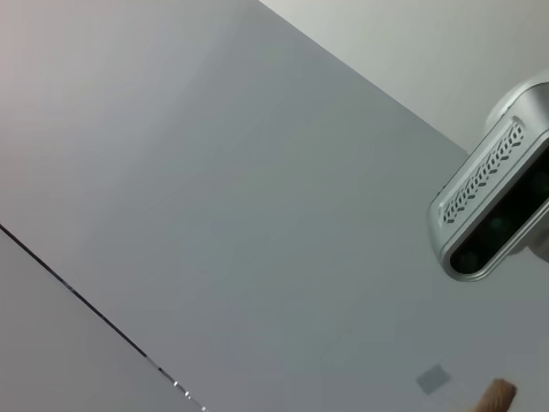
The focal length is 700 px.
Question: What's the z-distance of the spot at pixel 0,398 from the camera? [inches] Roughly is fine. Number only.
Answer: 27

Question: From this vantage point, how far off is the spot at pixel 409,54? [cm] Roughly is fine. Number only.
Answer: 187

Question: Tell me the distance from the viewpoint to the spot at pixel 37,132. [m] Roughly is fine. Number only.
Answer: 0.87

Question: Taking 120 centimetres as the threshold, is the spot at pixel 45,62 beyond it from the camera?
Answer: No.

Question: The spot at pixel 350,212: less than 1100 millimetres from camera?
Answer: Yes.

